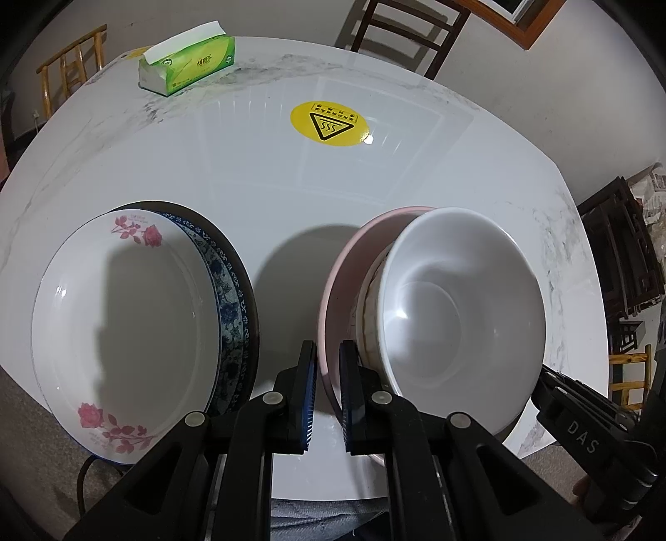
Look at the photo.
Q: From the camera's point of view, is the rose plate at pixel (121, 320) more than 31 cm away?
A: no
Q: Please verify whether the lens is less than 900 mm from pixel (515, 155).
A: yes
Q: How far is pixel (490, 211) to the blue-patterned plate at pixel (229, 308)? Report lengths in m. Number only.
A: 0.326
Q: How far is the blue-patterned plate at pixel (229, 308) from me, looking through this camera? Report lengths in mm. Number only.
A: 154
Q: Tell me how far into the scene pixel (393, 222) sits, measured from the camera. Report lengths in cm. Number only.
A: 13.6
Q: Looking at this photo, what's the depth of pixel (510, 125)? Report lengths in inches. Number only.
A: 36.4
